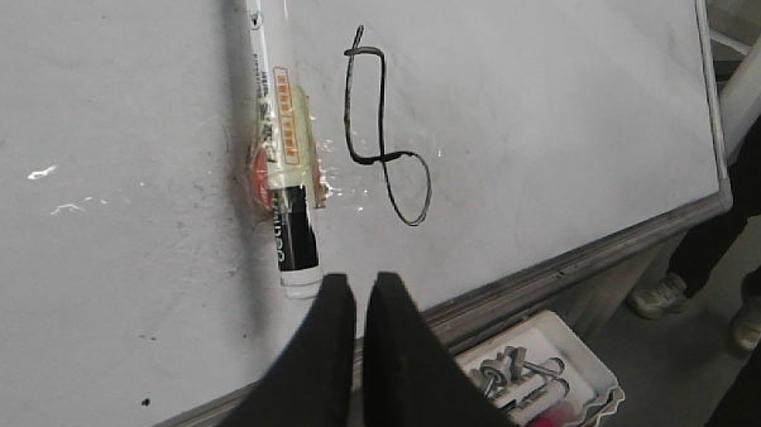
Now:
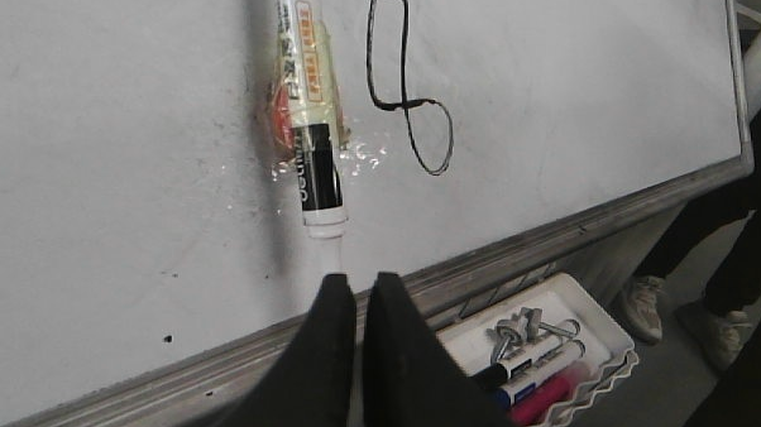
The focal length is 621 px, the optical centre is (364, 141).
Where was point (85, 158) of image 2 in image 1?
[65, 226]
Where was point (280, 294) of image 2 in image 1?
[258, 353]
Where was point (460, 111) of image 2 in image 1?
[438, 162]
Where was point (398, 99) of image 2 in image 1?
[376, 152]
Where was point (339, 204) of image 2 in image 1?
[315, 264]
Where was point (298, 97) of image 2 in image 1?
[276, 160]
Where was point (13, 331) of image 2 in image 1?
out of view
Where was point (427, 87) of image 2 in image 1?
[405, 140]
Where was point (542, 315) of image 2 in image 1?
[527, 354]
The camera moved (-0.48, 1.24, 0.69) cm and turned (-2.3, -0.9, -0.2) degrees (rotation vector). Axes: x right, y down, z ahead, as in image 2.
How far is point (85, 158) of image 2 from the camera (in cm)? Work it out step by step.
In image 1: (65, 226)
Lens distortion: small
With the camera's turn undone = (65, 226) rotated by (2.3, 0.9, 0.2) degrees = (78, 199)
Parallax in y = 199 - 158 = 41 px
Pixels from centre = 199 - 141 = 58 px
Depth = (focal length * move down - pixels from centre * move ahead) / parallax = (621 * 1.24 - 58 * 0.69) / 41 = (770.04 - 40.02) / 41 = 730.02 / 41 = 17.8 cm
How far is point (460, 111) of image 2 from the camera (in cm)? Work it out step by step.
In image 1: (438, 162)
Lens distortion: small
With the camera's turn undone = (438, 162) rotated by (2.3, 0.9, 0.2) degrees = (448, 137)
Parallax in y = 137 - 111 = 26 px
Pixels from centre = 137 - 141 = -4 px
Depth = (focal length * move down - pixels from centre * move ahead) / parallax = (621 * 1.24 - (-4) * 0.69) / 26 = (770.04 - (-2.76)) / 26 = 772.8 / 26 = 29.7 cm
